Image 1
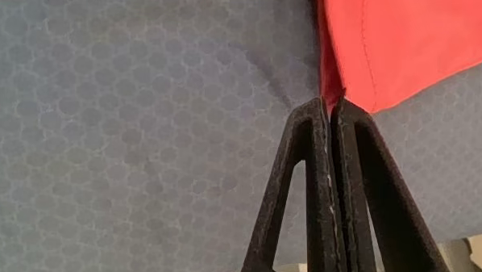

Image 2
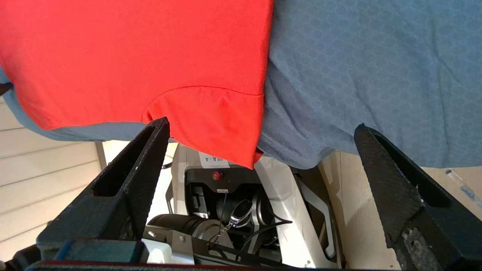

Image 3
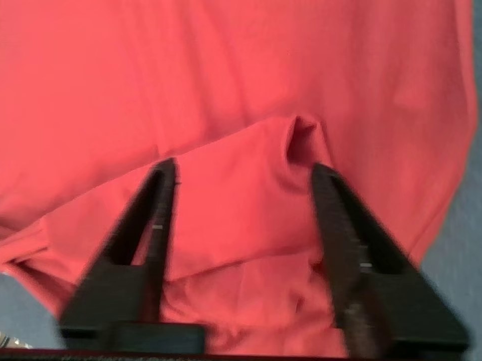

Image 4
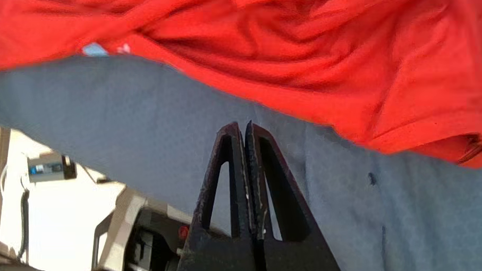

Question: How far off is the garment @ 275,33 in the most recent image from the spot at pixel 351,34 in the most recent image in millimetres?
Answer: About 55 mm apart.

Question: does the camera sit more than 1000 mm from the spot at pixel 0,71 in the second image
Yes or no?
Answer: No

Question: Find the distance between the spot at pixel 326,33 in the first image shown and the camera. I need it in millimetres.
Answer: The camera is 192 mm from the spot at pixel 326,33 in the first image shown.

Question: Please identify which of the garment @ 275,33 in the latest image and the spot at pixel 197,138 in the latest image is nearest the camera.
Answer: Pretty sure it's the garment @ 275,33 in the latest image.

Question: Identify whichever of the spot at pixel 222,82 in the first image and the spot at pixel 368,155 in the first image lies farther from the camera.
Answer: My answer is the spot at pixel 222,82 in the first image.

